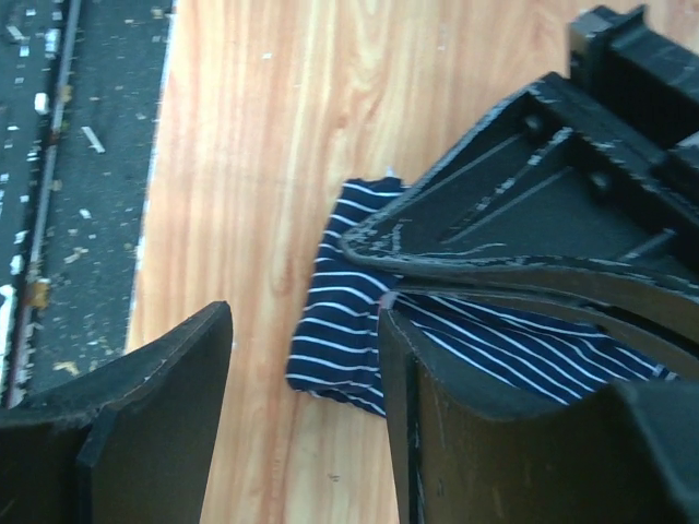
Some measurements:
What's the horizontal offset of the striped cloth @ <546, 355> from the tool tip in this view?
Right by 105 mm.

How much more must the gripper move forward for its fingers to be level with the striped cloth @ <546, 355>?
About 17 mm.

